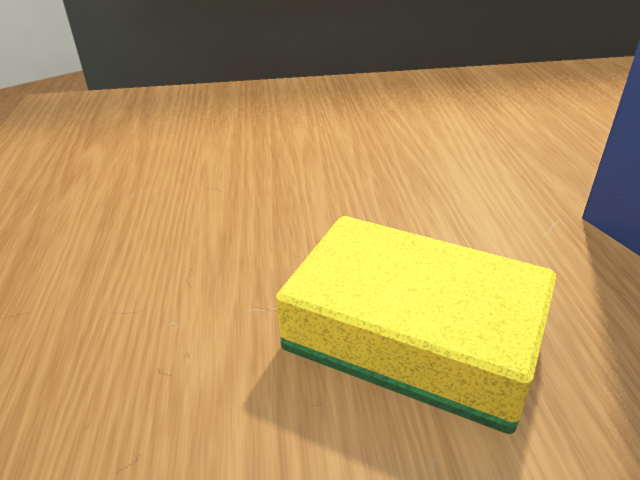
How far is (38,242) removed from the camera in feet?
0.935

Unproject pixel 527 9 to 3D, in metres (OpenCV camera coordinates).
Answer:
(0.252, -0.280, 0.659)

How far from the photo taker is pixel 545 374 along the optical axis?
0.209 meters

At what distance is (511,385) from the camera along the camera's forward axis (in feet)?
0.571

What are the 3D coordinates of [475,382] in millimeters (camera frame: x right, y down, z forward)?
(52, 48, 181)

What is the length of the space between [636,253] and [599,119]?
0.534ft

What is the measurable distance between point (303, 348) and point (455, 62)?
572 mm

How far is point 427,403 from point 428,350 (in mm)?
27

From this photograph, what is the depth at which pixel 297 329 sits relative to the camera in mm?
209

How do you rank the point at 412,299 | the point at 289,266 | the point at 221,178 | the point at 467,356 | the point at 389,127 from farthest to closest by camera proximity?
the point at 389,127 > the point at 221,178 > the point at 289,266 > the point at 412,299 > the point at 467,356

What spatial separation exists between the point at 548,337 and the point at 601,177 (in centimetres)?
10.0

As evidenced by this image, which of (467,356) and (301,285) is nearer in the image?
(467,356)

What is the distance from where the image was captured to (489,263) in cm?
21.6

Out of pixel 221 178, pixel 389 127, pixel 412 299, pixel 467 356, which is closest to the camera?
pixel 467 356

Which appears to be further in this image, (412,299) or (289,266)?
(289,266)

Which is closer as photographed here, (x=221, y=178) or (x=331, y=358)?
(x=331, y=358)

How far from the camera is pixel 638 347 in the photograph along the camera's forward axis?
219mm

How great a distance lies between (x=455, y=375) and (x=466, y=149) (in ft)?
0.693

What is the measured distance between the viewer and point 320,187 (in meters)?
0.324

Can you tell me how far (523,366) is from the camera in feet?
0.571

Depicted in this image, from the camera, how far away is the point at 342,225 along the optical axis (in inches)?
9.40

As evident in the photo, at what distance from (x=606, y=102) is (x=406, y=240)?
282 millimetres

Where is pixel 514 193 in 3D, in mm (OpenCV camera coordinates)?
(113, -27, 314)
